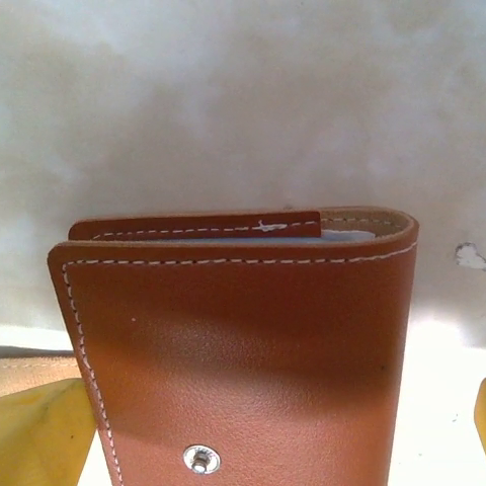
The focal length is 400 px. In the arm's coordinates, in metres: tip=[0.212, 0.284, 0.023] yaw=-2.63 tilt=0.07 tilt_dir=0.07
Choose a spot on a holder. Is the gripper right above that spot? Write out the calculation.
Holder: pixel (245, 345)
Where the gripper would land: (287, 397)
Error right in the picture: about -0.007 m
Error up in the picture: about 0.021 m
Picture right, in the arm's axes = (cos(yaw), sin(yaw)) = (cos(-2.63), sin(-2.63)) = (-0.872, -0.490)
Picture up, in the arm's axes = (-sin(yaw), cos(yaw)) = (0.490, -0.872)
Move = error right * picture right + error up * picture up = -0.007 * (-0.872, -0.490) + 0.021 * (0.490, -0.872) = (0.016, -0.015) m
New position = tip + move = (0.212, 0.284) + (0.016, -0.015) = (0.228, 0.269) m
Length of the move = sqrt(0.016^2 + (-0.015)^2) = 0.022 m
Lined up (within 0.02 m)? 0.022 >= 0.02, so no
